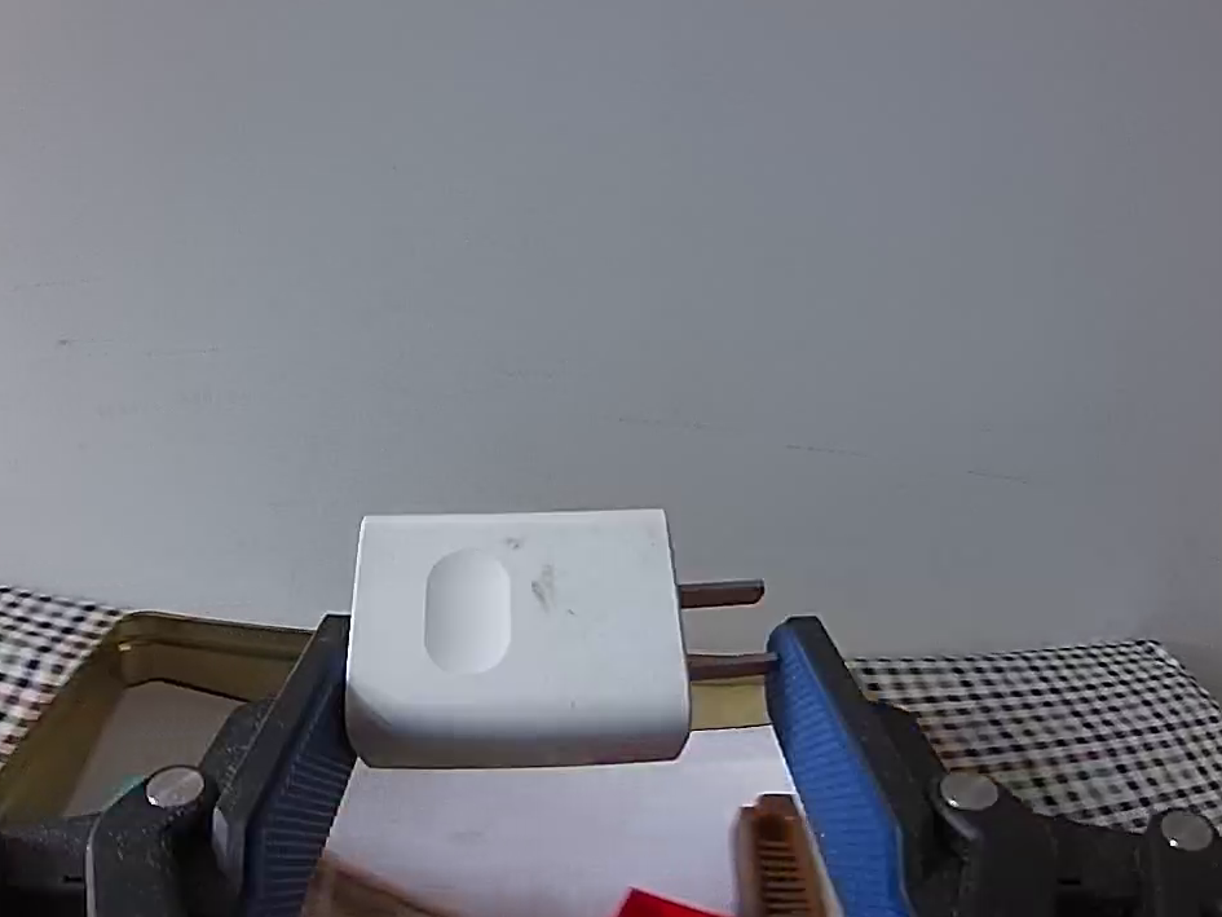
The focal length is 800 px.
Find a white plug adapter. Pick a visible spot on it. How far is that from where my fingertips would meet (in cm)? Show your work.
Where the fingertips would meet: at (568, 642), depth ≈ 12.9 cm
White plug adapter: at (514, 634), depth ≈ 10.4 cm
Forward = object depth − fingertip depth = 10.4 − 12.9 = -2.5 cm
Right of the fingertips ≈ -0.8 cm
Down from the fingertips ≈ -0.8 cm
Total distance = √(forward² + right² + down²) = √((-2.5)² + (-0.8)² + (-0.8)²) = 2.7 cm
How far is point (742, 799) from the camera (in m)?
0.266
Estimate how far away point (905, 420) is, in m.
0.349
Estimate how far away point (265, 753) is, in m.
0.079
